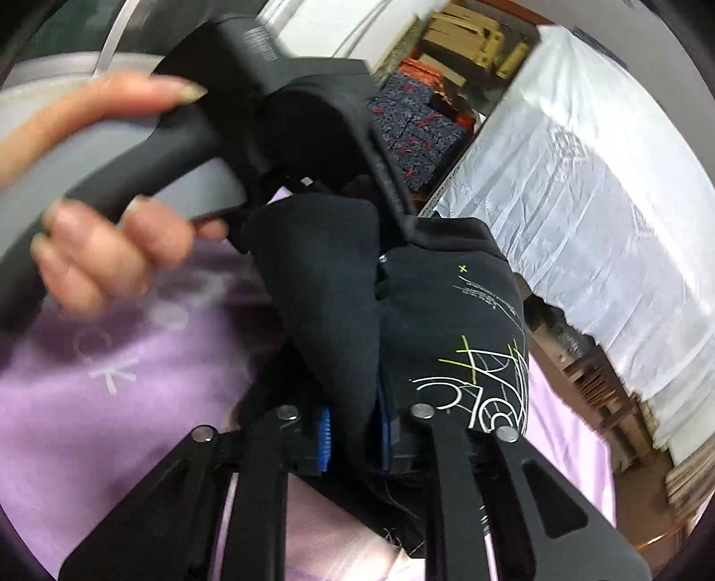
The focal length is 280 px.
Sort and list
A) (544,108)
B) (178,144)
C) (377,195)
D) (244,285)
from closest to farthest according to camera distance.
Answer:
1. (178,144)
2. (377,195)
3. (244,285)
4. (544,108)

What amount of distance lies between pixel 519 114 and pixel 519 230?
0.468 m

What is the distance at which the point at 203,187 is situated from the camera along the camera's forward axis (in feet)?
0.251

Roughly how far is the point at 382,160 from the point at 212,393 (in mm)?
135

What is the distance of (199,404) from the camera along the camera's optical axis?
0.375 feet

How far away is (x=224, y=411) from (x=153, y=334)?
0.061 metres

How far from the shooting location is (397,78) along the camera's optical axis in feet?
3.558

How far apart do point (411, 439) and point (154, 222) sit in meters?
0.098

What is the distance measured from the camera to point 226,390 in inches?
5.03

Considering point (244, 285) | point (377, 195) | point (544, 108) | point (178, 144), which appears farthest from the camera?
point (544, 108)

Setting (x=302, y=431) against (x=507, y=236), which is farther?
(x=507, y=236)

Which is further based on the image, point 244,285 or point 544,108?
point 544,108

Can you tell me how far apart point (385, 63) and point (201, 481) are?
1.570m

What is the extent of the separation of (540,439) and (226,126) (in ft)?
1.261

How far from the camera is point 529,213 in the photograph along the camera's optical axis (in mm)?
839

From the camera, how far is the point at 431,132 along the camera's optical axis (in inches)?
43.24

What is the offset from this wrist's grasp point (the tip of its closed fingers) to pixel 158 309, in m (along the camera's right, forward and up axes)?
(-0.119, 0.005, 0.027)

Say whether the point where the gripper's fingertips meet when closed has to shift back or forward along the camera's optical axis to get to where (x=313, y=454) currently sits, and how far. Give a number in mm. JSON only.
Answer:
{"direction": "back", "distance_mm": 63}

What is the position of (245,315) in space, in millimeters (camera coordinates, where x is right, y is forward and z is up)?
(-70, 168, -14)

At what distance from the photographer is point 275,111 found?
0.069 meters

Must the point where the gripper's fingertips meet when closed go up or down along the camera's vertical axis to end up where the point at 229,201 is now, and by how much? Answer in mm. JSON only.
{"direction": "up", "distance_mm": 70}

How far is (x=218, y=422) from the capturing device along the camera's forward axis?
0.112 meters

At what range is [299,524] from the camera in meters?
0.091

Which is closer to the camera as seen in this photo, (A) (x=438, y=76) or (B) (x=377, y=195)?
(B) (x=377, y=195)

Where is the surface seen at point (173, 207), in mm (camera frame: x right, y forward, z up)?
(-55, 68, 27)

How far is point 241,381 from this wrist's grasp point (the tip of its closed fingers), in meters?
0.064

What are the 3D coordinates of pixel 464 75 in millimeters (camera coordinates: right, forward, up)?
(600, 1039, 1177)
